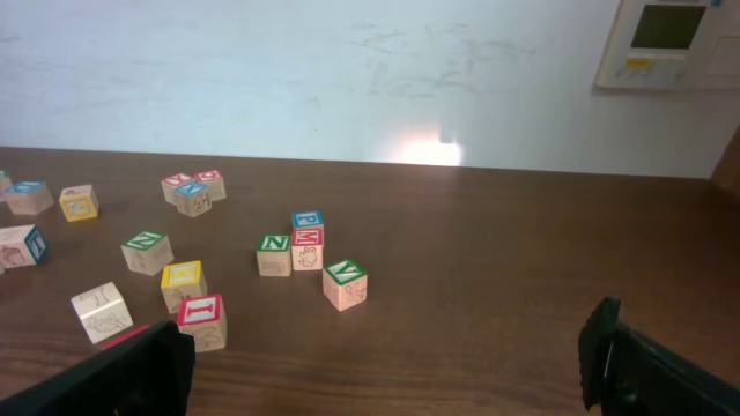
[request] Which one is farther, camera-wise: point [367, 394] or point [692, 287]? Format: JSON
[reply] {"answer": "point [692, 287]"}
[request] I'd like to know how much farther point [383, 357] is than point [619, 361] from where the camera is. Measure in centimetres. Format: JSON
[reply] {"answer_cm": 21.4}
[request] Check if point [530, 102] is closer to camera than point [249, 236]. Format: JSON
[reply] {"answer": false}
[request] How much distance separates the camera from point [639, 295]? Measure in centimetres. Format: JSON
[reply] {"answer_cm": 37.1}
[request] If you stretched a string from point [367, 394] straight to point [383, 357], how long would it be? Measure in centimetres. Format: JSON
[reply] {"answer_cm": 3.5}
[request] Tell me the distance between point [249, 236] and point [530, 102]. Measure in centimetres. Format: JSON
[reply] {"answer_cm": 45.7}
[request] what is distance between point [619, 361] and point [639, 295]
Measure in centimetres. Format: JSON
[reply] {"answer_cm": 36.4}
